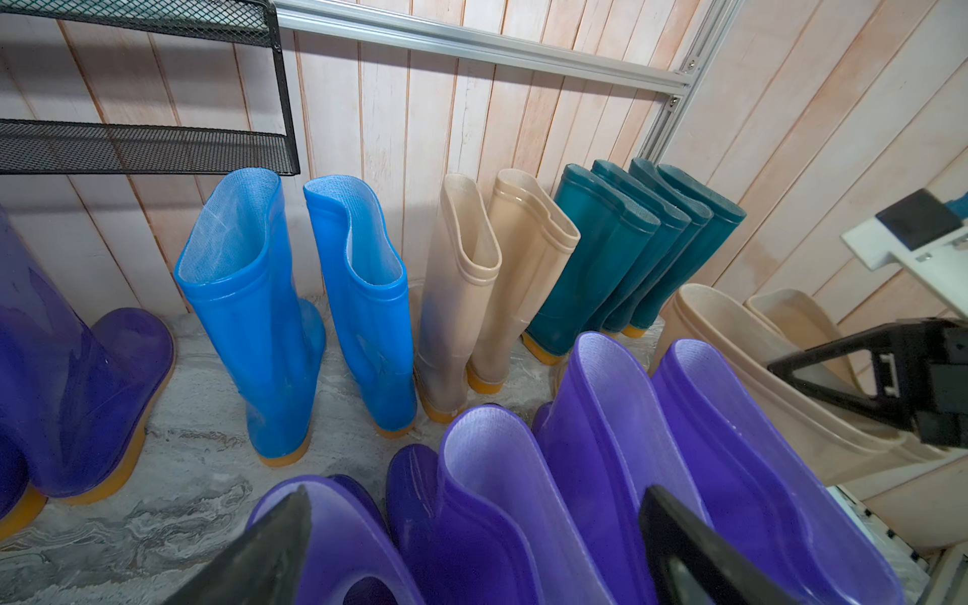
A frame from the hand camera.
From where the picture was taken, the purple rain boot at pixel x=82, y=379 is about 32 centimeters away.
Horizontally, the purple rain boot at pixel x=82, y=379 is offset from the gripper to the left.
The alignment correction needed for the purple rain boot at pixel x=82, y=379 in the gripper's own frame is 37 centimeters left and 11 centimeters down.
